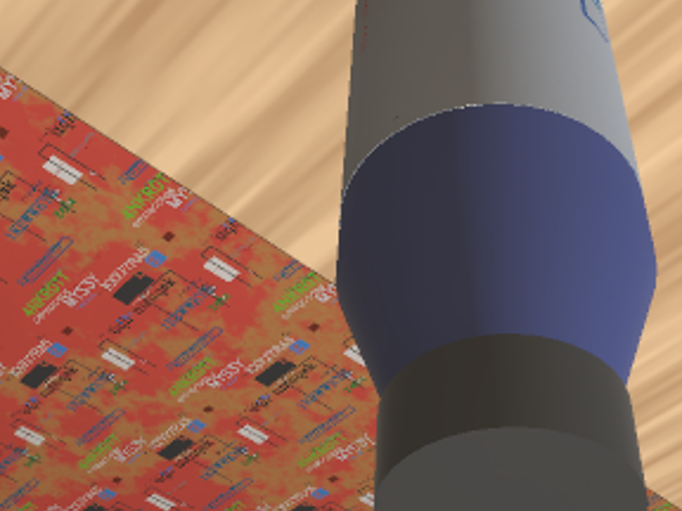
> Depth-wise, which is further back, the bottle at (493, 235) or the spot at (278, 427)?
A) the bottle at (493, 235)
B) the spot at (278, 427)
B
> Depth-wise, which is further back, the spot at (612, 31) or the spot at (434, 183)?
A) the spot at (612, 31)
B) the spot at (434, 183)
A
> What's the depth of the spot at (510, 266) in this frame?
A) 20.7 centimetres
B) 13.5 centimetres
B
